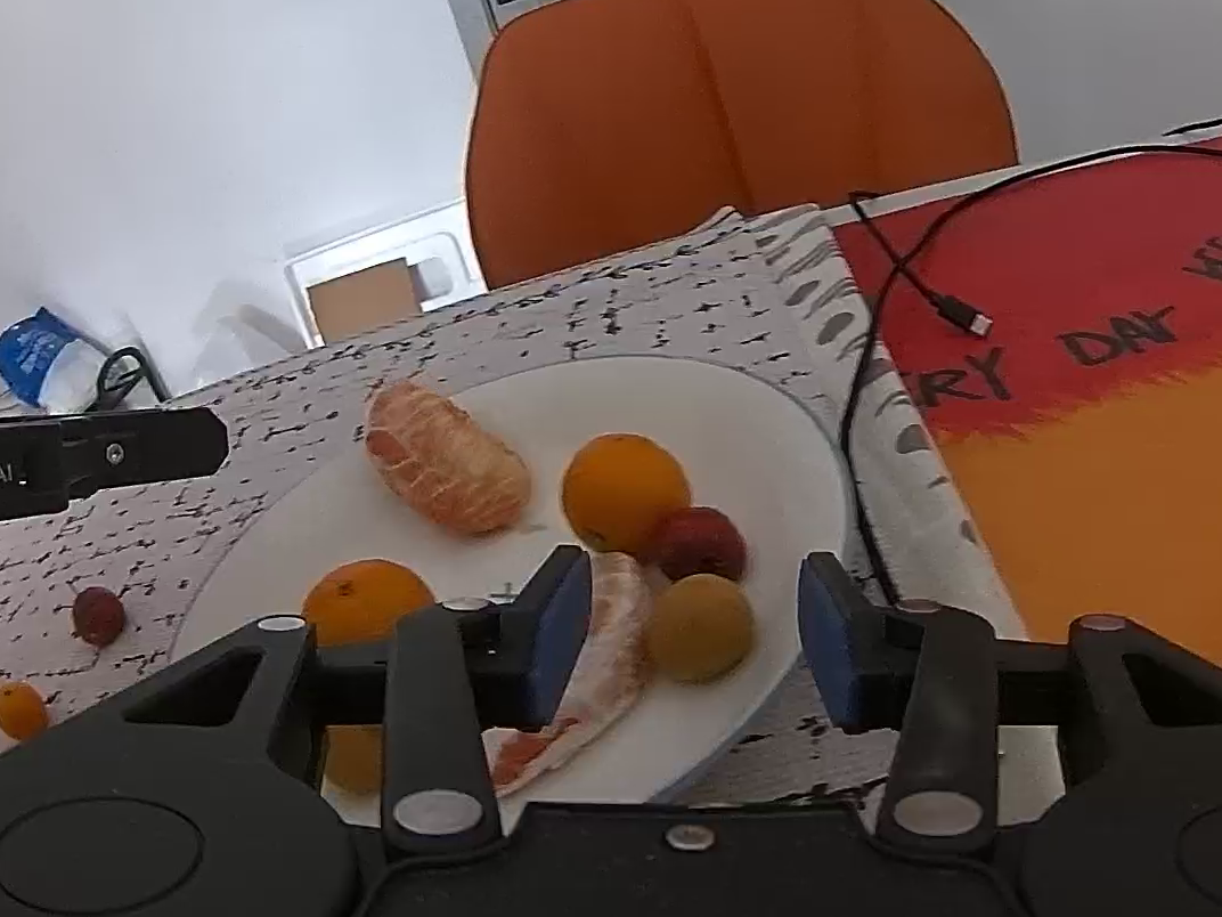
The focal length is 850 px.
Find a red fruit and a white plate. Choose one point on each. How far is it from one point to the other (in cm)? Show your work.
Red fruit: pixel (694, 540), depth ≈ 22.6 cm
White plate: pixel (757, 457), depth ≈ 24.4 cm
Gap across the image ≈ 2.7 cm
Depth gap = 24.4 − 22.6 = 1.8 cm
Distance = √(gap across the image² + depth gap²) = √(2.7² + 1.8²) = 3.2 cm
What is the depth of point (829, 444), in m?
0.223
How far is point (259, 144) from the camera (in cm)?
158.6
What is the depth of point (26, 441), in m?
0.130
